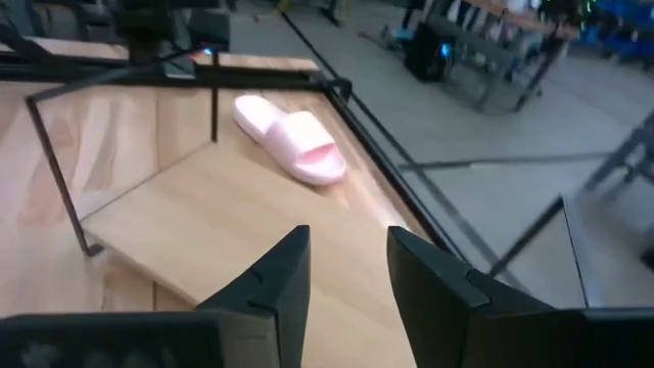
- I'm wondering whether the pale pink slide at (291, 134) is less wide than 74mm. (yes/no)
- No
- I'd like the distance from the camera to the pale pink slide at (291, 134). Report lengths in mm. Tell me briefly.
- That's 516mm.
